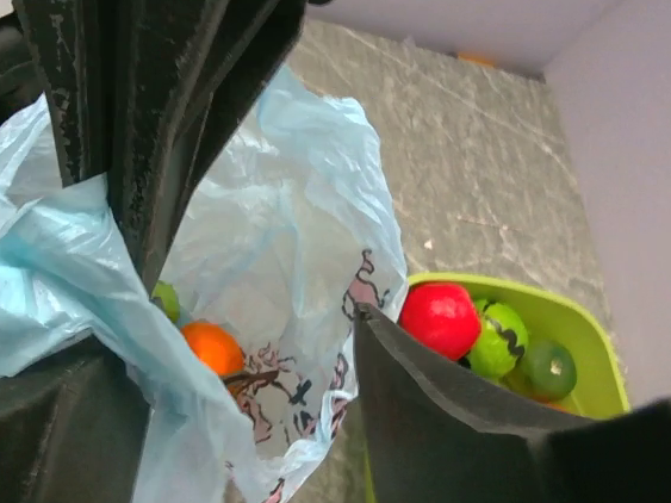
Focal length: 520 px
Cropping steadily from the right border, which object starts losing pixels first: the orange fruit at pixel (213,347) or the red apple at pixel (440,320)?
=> The red apple.
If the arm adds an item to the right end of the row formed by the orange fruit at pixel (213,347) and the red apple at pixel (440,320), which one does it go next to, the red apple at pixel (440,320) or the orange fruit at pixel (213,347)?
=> The red apple.
